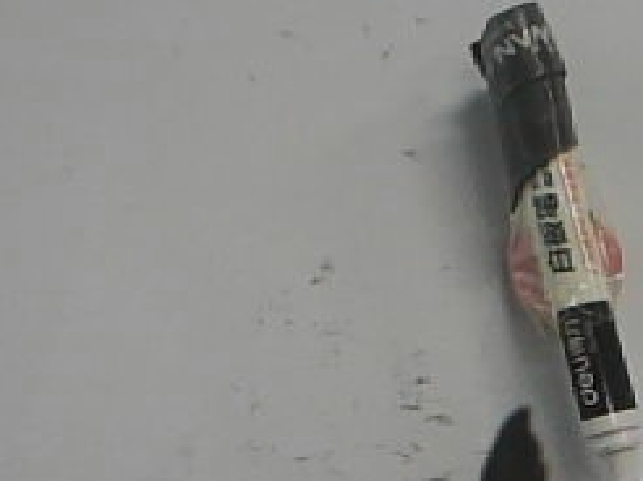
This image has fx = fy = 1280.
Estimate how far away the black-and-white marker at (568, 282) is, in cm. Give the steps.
Real size ≈ 11.4 cm
Endpoints: (523, 3), (594, 444)
Size in pixels = √((594 − 523)² + (444 − 3)²) = 447 px
Depth = focal length × real size ÷ size in pixels = 1280 × 11.4 ÷ 447 = 32.6 cm
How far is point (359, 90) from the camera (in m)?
0.36
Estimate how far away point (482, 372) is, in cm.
33.8
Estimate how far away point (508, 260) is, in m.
0.34
